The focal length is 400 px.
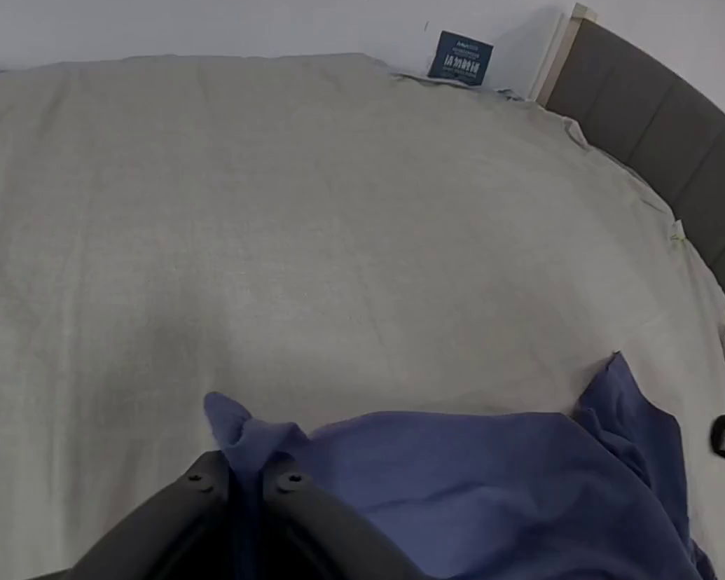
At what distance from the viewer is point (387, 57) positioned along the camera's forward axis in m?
0.860

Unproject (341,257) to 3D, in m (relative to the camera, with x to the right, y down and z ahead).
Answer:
(-0.018, -0.029, 0.351)

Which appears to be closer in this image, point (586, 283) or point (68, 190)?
point (68, 190)

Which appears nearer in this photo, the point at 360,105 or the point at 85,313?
the point at 85,313

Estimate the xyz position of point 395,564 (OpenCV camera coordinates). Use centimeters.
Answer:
(0.9, 5.0, 6.3)

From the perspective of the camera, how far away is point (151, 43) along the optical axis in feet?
2.041

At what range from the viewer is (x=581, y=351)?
38.5 cm

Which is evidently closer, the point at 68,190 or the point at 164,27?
the point at 68,190

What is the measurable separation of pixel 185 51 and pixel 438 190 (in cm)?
60.6

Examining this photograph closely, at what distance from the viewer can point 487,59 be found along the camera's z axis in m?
0.954

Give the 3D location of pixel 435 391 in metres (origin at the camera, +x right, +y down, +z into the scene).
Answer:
(0.057, 0.075, 0.295)

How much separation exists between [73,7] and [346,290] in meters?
0.772

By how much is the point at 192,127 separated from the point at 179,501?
46.1cm

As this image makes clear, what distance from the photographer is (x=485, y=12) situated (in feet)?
2.763

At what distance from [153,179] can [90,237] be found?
0.099 metres

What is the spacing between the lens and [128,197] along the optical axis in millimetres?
316

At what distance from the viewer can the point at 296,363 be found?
27.0 centimetres

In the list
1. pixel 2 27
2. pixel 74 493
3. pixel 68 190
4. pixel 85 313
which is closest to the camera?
pixel 74 493

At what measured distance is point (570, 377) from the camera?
0.358 m

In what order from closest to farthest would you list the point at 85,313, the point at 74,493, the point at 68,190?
the point at 74,493 < the point at 85,313 < the point at 68,190

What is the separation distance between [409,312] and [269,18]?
712 millimetres

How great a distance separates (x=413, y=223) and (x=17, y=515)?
1.371 ft

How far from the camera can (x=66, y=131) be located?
0.357m
